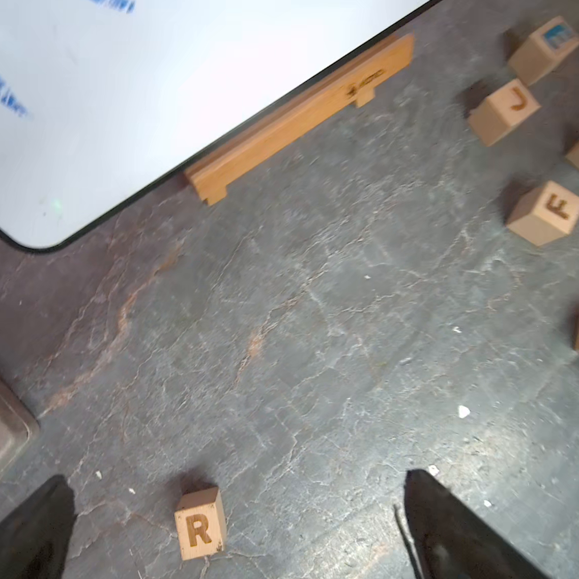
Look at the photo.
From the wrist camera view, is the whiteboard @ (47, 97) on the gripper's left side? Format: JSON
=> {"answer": true}
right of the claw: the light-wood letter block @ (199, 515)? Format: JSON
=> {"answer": false}
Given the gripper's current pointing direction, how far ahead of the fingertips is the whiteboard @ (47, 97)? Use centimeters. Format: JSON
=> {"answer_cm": 14.6}
